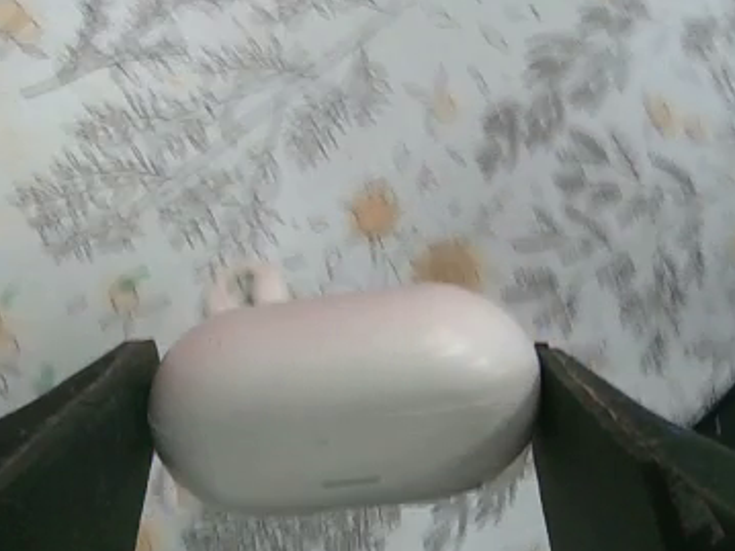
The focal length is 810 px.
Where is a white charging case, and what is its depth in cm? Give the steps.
Location: (357, 400)
Edge pixels: (153, 424), (537, 379)
Apparent size = √((537 - 153)² + (424 - 379)²) = 387 px
Physical size ≈ 6.3 cm
Depth = focal length · physical size / apparent size = 810 · 6.3 / 387 = 13.2 cm
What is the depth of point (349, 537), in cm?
28.2
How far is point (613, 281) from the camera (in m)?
0.322
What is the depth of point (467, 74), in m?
0.299
